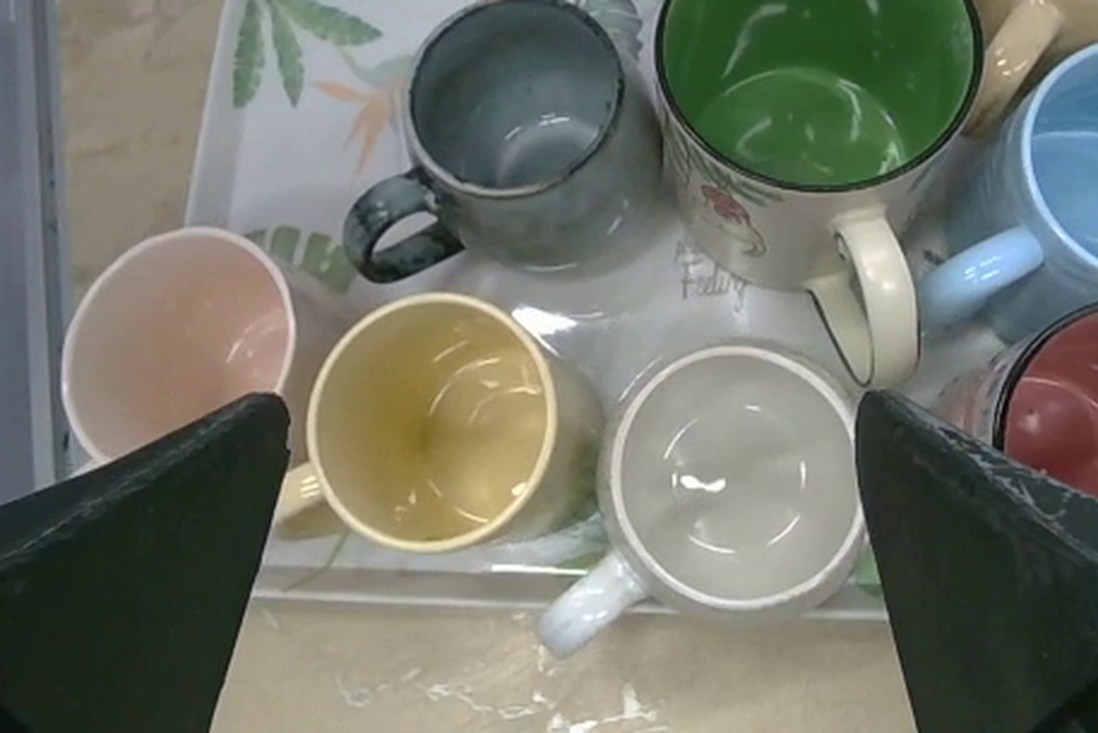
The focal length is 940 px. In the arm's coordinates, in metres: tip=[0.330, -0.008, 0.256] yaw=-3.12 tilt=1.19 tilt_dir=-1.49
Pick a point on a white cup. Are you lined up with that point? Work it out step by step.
White cup: at (729, 477)
Where the gripper would land if lowered vertically: (677, 521)
Offset right in the picture: about 0.020 m
Offset up in the picture: about 0.017 m
Picture right, in the arm's axes = (cos(yaw), sin(yaw)) = (cos(-3.12), sin(-3.12)) = (-1.000, -0.022)
Picture up, in the arm's axes = (-sin(yaw), cos(yaw)) = (0.022, -1.000)
Move = offset right * picture right + offset up * picture up = 0.020 * (-1.000, -0.022) + 0.017 * (0.022, -1.000) = (-0.020, -0.017) m
Goal = tip + move = (0.330, -0.008) + (-0.020, -0.017) = (0.310, -0.025) m
Distance to move = sqrt((-0.020)^2 + (-0.017)^2) = 0.026 m
Lined up (within 0.02 m)? 0.026 >= 0.02, so no
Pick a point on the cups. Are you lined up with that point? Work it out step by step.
Cups: at (813, 56)
Where the gripper would land if lowered vertically: (677, 521)
Offset right in the picture: about 0.063 m
Offset up in the picture: about 0.177 m
Picture right, in the arm's axes = (cos(yaw), sin(yaw)) = (cos(-3.12), sin(-3.12)) = (-1.000, -0.022)
Picture up, in the arm's axes = (-sin(yaw), cos(yaw)) = (0.022, -1.000)
Move = offset right * picture right + offset up * picture up = 0.063 * (-1.000, -0.022) + 0.177 * (0.022, -1.000) = (-0.059, -0.178) m
Goal = tip + move = (0.330, -0.008) + (-0.059, -0.178) = (0.271, -0.186) m
Distance to move = sqrt((-0.059)^2 + (-0.178)^2) = 0.188 m
Lined up (within 0.02 m)? 0.188 >= 0.02, so no
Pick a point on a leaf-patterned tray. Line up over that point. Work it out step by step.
Leaf-patterned tray: at (320, 8)
Where the gripper would land if lowered vertically: (677, 521)
Offset right in the picture: about -0.169 m
Offset up in the picture: about 0.246 m
Picture right, in the arm's axes = (cos(yaw), sin(yaw)) = (cos(-3.12), sin(-3.12)) = (-1.000, -0.022)
Picture up, in the arm's axes = (-sin(yaw), cos(yaw)) = (0.022, -1.000)
Move = offset right * picture right + offset up * picture up = -0.169 * (-1.000, -0.022) + 0.246 * (0.022, -1.000) = (0.174, -0.242) m
Goal = tip + move = (0.330, -0.008) + (0.174, -0.242) = (0.504, -0.250) m
Distance to move = sqrt(0.174^2 + (-0.242)^2) = 0.298 m
Lined up before the move (within 0.02 m)? 0.298 >= 0.02, so no
